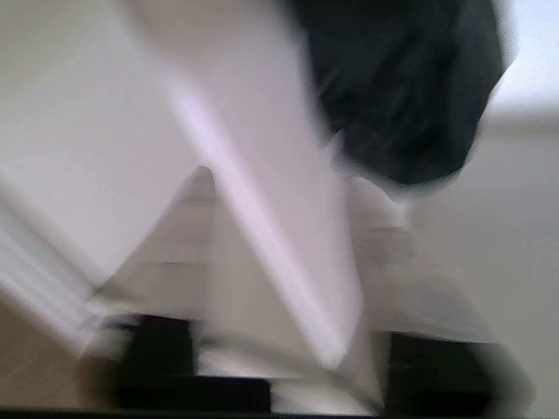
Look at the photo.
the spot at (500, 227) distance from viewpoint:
0.56 metres
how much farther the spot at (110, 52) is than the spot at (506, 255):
0.16 metres
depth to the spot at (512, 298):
0.48 metres
